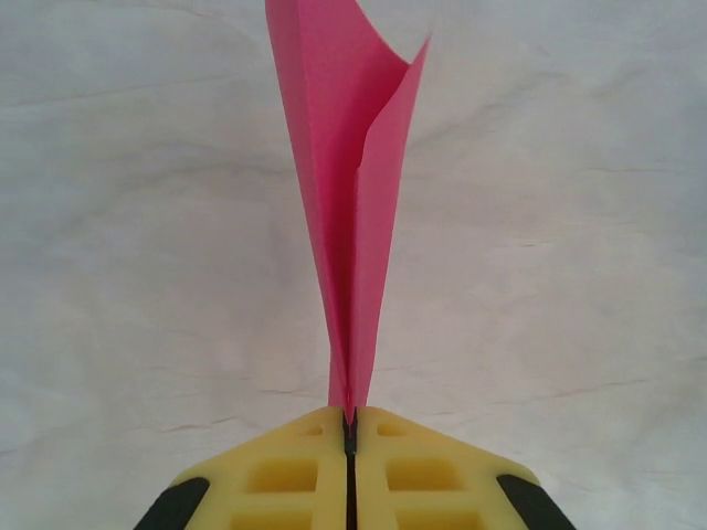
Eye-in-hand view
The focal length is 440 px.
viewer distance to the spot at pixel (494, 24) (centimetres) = 24.6
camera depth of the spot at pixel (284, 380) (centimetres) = 20.3
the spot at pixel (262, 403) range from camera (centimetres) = 20.0
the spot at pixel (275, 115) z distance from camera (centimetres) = 21.7
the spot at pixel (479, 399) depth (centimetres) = 21.8
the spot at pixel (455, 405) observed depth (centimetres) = 21.6
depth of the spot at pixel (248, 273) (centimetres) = 20.6
